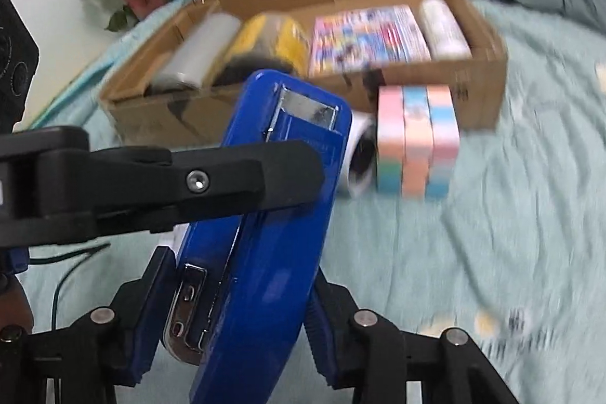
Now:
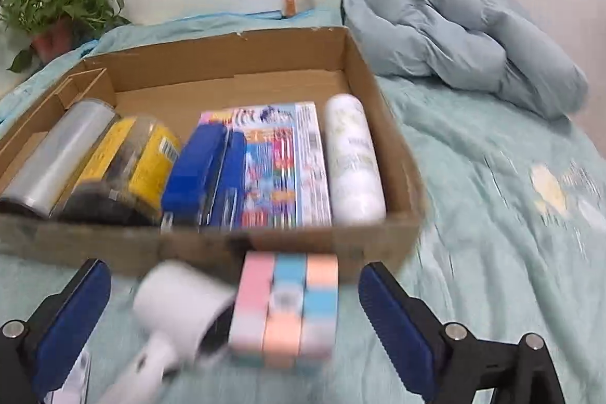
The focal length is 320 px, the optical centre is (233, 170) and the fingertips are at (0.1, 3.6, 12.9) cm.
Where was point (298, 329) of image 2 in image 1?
[430, 130]
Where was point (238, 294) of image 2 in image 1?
[378, 111]
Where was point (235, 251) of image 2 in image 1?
[369, 86]
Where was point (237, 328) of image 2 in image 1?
[382, 132]
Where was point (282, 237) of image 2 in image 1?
[405, 71]
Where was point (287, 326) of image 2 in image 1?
[421, 128]
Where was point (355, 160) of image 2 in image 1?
[449, 36]
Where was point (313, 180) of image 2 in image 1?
[418, 51]
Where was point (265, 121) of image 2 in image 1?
[371, 19]
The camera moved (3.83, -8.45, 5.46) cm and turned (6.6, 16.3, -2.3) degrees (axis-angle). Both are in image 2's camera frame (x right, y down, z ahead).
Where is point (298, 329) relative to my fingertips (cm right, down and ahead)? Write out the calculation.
Same point in image 1: (430, 130)
Lens distortion: too large to triangulate
Estimated depth ≈ 15.2 cm
Right of the camera ≈ 3.5 cm
Down from the camera ≈ 8.4 cm
From the fingertips = (right, down, depth) - fingertips = (3.5, 8.4, 15.2) - (0.1, 3.6, 12.9) = (3.4, 4.8, 2.3) cm
If I closed now, would that point be between the fingertips? no
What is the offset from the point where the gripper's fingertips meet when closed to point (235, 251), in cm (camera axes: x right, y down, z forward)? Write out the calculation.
Same point in image 1: (369, 86)
Lens distortion: large, but it has little effect on this depth
Without the rotation = (369, 86) rotated by (-6.6, -16.3, 2.3) degrees = (271, 133)
Shift in y = 133 - 251 = -118 px
Pixels from centre = 133 - 170 = -37 px
Depth = (focal length · move down - pixels from centre · move ahead) / shift = (320 · (-8.45) - (-37) · 5.46) / (-118) = (-2704 - (-202.02)) / (-118) = -2501.98 / (-118) = 21.2 cm
Right of the camera = (x - centre x) · depth / focal length = (235 - 233) · 21.2 / 320 = 0.1 cm
Down from the camera = (y - centre y) · depth / focal length = (251 - 170) · 21.2 / 320 = 5.4 cm
From the fingertips = (right, down, depth) - fingertips = (0.1, 5.4, 21.2) - (0.1, 3.6, 12.9) = (0.0, 1.8, 8.3) cm
If I closed now, would that point be between the fingertips? no
